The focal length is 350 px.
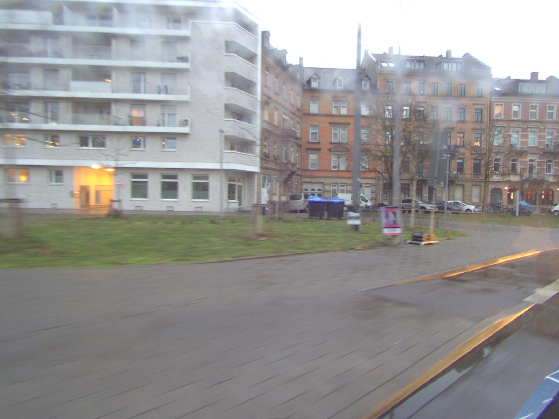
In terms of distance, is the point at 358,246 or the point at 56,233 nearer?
the point at 358,246

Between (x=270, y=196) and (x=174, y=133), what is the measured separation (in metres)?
12.0

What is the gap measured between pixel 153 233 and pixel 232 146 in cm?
2591

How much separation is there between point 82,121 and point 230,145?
13713 millimetres

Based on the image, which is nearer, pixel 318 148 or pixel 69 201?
pixel 69 201

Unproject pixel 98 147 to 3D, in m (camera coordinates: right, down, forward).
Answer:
(-16.21, -5.32, 31.03)

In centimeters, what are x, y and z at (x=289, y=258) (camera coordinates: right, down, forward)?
(22, 105, 777)

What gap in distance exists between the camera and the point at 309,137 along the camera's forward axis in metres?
46.8

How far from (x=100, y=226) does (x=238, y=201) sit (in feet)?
73.8

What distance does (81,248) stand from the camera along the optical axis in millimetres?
8420

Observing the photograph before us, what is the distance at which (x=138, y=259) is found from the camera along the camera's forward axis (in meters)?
7.26

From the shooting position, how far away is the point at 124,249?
343 inches

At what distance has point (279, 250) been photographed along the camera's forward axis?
860 cm

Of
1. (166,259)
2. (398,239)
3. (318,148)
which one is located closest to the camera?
(166,259)

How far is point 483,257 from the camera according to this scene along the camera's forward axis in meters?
9.29

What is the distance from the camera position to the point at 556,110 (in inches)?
1927

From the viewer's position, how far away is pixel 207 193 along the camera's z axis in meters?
32.1

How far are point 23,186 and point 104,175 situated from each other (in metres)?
7.57

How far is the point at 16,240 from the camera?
27.0 ft

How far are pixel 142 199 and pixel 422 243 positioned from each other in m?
26.5

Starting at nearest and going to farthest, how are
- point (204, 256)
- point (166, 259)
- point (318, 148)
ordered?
point (166, 259)
point (204, 256)
point (318, 148)

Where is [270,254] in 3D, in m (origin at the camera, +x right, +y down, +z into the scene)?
(-0.21, 1.00, 7.98)

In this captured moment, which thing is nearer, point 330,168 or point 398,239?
point 398,239
